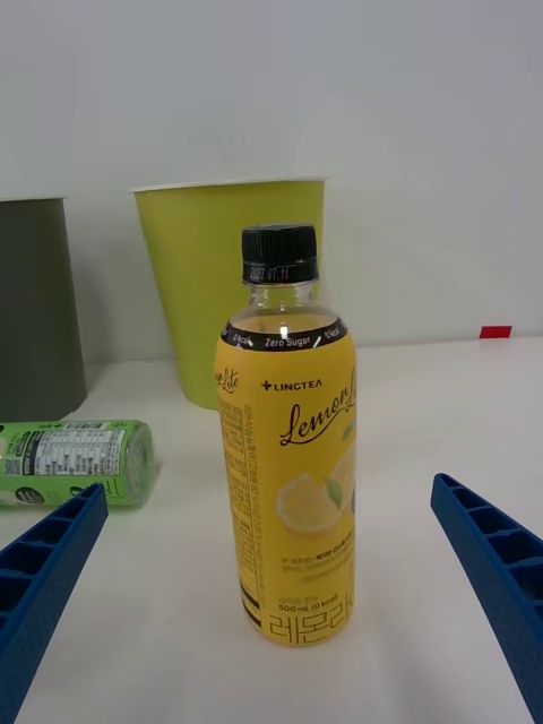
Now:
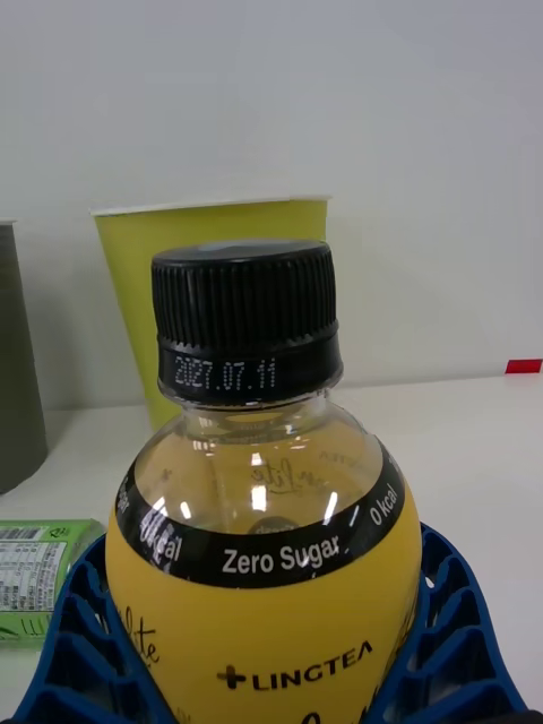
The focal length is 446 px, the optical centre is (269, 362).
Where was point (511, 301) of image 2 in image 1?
[484, 273]
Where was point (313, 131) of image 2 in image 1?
[314, 123]
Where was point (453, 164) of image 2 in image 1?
[433, 153]
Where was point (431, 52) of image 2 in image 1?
[415, 56]
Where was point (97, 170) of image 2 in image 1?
[130, 155]
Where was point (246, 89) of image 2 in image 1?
[257, 87]
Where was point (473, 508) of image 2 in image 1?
[435, 429]
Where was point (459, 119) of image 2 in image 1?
[439, 114]
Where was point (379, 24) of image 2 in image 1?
[370, 32]
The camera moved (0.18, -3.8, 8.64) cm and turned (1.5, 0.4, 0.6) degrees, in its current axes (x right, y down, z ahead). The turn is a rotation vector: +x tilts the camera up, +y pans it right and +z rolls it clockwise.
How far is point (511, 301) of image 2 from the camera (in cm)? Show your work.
Match in image 1: (484, 273)
Lens distortion: small
Corrected for the turn = (484, 273) rotated by (-1.5, -0.4, -0.6) degrees = (478, 283)
Disparity in x = 478 − 511 = -33 px
Pixels from centre = 478 − 269 = 209 px
Depth = (focal length × move right − pixels from centre × move ahead) / disparity = (446 × 0.18 − 209 × 8.64) / (-33) = (80.28 − 1805.76) / (-33) = -1725.48 / (-33) = 52.3 cm
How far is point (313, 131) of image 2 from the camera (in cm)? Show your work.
Match in image 1: (314, 123)
Lens distortion: small
Corrected for the turn = (314, 123) rotated by (-1.5, -0.4, -0.6) degrees = (308, 138)
Disparity in y = 138 − 131 = 7 px, too small to triangulate
Estimated depth ≈ 45.5 cm
